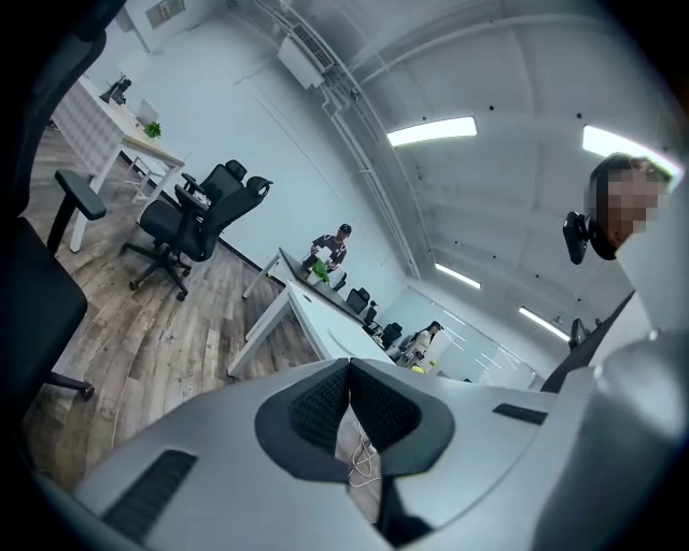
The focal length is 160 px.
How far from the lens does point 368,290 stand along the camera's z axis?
4742 mm

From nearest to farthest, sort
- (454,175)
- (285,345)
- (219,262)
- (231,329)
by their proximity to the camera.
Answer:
(231,329)
(285,345)
(219,262)
(454,175)

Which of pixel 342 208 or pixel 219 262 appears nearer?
pixel 219 262

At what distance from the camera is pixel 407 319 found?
15.603ft

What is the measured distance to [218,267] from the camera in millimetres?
1816

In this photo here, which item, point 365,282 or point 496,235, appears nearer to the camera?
point 496,235

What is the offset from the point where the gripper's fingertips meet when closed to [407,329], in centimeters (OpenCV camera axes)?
(177.3, 150.7, 445.4)

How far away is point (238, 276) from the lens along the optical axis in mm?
2113

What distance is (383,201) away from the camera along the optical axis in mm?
3226

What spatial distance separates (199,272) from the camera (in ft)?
4.623

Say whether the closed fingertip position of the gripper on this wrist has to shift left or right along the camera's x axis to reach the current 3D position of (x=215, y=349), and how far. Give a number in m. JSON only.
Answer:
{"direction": "left", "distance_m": 0.952}

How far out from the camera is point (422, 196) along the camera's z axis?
3409mm

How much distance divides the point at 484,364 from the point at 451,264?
2.888 m

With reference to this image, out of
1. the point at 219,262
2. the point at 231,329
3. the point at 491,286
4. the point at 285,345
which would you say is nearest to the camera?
the point at 231,329

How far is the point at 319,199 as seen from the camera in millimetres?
3032

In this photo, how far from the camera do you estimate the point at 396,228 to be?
3.738 m

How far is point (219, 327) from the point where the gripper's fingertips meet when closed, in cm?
151.2

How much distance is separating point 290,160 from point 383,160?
6.432ft

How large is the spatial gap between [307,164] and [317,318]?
3.054 metres

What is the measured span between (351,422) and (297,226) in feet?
10.363

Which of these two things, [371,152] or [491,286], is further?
[491,286]

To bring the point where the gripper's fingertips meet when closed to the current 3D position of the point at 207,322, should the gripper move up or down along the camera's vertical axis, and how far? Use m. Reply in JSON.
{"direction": "down", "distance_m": 0.307}

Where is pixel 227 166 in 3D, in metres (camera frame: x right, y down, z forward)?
(-1.691, -1.575, 1.727)

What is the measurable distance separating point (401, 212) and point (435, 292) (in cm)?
263.1

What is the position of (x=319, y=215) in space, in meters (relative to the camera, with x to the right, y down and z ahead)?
(-0.575, -1.259, 3.168)

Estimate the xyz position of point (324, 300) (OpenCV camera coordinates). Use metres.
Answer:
(-0.215, 0.219, 1.509)

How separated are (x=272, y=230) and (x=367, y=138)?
2.626 meters
